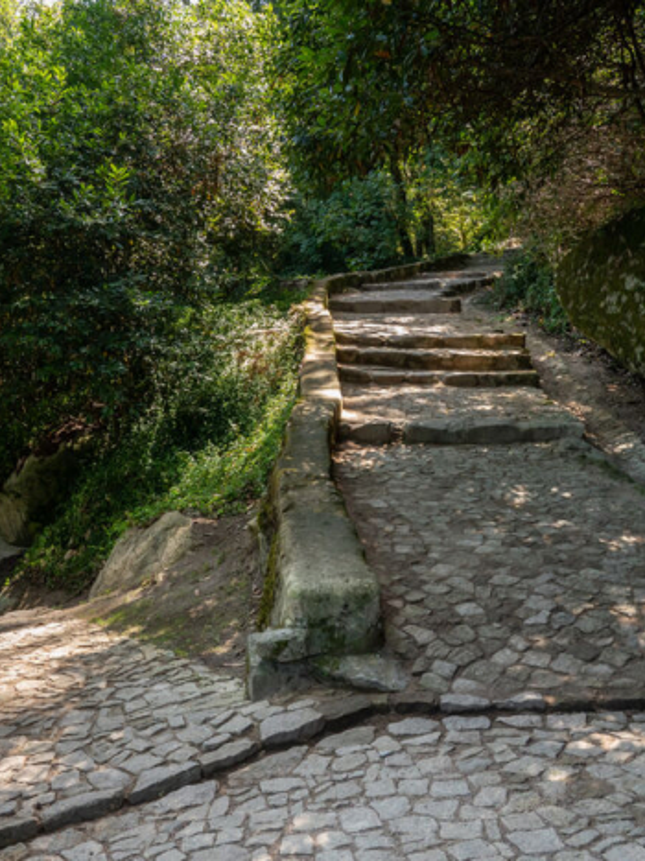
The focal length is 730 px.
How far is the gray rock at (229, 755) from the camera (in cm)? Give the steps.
Edge pixels: (201, 771), (258, 743)
Actual size ≈ 25.6 cm
Apparent size = sqrt((258 - 201)^2 + (771 - 743)^2) = 64 px
Distance = focal length * actual size / apparent size = 730 * 25.6 / 64 = 292.0 cm
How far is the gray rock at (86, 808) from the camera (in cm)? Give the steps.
Edge pixels: (38, 821), (124, 796)
Actual size ≈ 33.0 cm
Apparent size = sqrt((124 - 38)^2 + (821 - 796)^2) = 90 px
Distance = focal length * actual size / apparent size = 730 * 33.0 / 90 = 267.7 cm
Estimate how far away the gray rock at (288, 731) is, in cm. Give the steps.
Edge pixels: (259, 736), (324, 719)
Actual size ≈ 28.0 cm
Apparent size = sqrt((324 - 259)^2 + (736 - 719)^2) = 67 px
Distance = focal length * actual size / apparent size = 730 * 28.0 / 67 = 305.1 cm
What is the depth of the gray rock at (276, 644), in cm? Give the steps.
Edge pixels: (246, 645), (304, 646)
Actual size ≈ 27.0 cm
Apparent size = sqrt((304 - 246)^2 + (646 - 645)^2) = 58 px
Distance = focal length * actual size / apparent size = 730 * 27.0 / 58 = 339.8 cm
